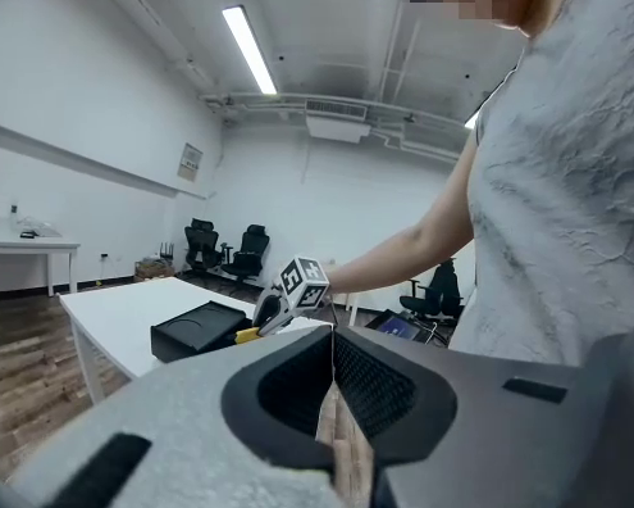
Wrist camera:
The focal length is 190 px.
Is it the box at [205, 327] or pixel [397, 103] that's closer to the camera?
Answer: the box at [205, 327]
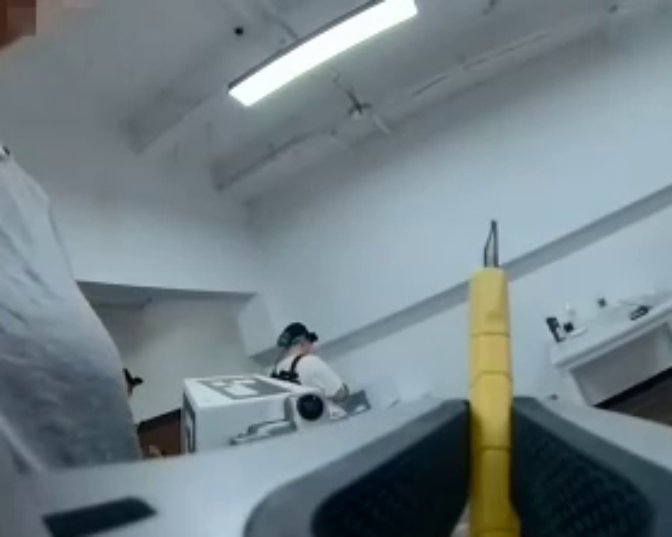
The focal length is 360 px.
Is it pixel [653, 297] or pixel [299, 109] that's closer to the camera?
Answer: pixel [653, 297]
